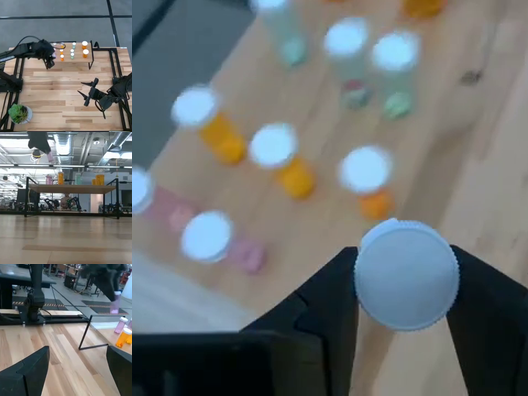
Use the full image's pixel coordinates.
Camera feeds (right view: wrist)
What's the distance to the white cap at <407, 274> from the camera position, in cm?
8.8 cm.
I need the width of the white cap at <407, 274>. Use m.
0.026 m.
